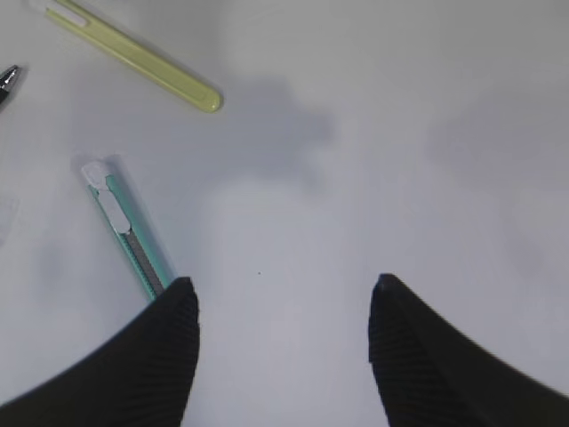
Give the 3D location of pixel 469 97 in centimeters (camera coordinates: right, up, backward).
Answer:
(12.5, 6.7, -29.9)

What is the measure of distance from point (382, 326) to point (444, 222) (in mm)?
210

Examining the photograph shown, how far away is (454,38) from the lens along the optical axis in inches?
11.75

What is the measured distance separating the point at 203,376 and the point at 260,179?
0.438 ft

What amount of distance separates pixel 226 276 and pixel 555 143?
0.242m

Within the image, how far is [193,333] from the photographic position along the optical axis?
11.0 cm

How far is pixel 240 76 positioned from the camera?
0.944 ft

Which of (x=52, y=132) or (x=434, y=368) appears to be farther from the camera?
(x=52, y=132)

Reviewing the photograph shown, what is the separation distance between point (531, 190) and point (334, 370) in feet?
0.593

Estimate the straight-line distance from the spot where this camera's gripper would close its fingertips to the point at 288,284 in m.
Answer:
0.171

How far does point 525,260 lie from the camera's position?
0.987ft

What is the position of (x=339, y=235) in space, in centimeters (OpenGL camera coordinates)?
(3.6, -2.6, -29.2)

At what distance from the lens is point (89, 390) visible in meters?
0.067

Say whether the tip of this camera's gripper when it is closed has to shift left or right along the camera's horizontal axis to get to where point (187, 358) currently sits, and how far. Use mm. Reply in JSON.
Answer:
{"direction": "left", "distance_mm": 22}

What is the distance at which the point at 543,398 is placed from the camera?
0.065 meters

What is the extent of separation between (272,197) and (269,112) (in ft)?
0.184

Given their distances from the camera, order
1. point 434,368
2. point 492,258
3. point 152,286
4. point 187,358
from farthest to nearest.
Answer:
point 492,258, point 152,286, point 187,358, point 434,368

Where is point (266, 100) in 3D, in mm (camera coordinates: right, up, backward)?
(-13, 63, -289)

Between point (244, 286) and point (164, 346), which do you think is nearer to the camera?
point (164, 346)

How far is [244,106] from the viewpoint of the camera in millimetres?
288

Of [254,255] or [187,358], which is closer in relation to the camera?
[187,358]

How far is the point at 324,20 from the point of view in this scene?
0.293m

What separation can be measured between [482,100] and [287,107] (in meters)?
0.133

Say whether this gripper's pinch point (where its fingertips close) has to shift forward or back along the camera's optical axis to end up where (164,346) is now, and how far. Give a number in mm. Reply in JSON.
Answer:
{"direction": "back", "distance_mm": 34}

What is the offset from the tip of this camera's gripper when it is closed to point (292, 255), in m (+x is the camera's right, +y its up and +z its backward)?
(0.006, -0.014, -0.168)

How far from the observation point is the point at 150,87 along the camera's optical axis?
28.3 cm

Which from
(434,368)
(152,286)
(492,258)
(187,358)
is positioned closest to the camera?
(434,368)
